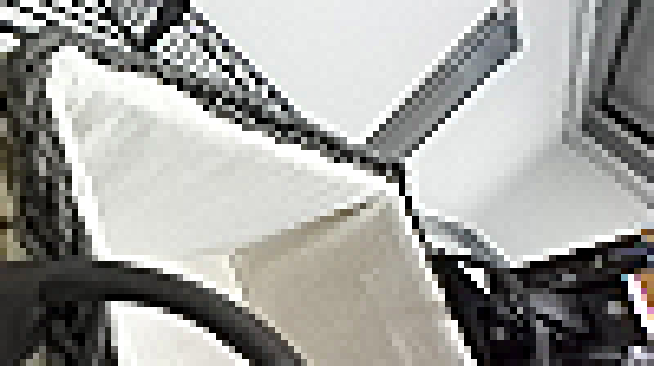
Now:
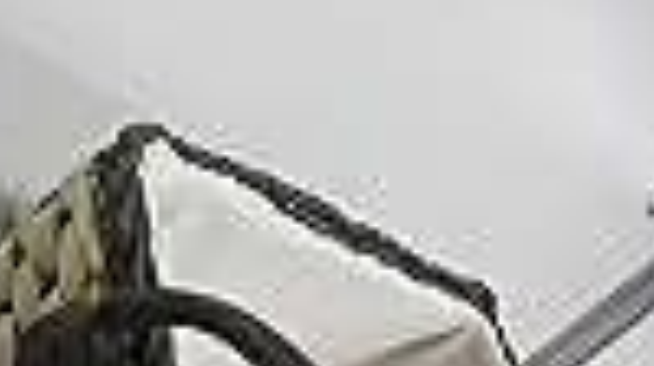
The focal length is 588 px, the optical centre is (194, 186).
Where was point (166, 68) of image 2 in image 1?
out of view
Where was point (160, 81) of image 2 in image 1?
out of view
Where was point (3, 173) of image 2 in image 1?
out of view
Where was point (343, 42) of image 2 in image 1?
out of view
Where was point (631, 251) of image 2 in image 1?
out of view
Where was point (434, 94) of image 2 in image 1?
out of view
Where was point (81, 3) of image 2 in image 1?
out of view
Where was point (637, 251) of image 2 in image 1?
out of view
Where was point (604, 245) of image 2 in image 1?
out of view
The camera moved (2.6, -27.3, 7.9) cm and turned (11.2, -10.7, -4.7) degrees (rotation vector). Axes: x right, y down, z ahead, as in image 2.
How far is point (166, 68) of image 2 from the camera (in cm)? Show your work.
In image 1: out of view, so can't triangulate
Estimated depth ≈ 50.0 cm
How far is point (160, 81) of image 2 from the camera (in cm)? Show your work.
In image 1: out of view, so can't triangulate
Estimated depth ≈ 50.7 cm
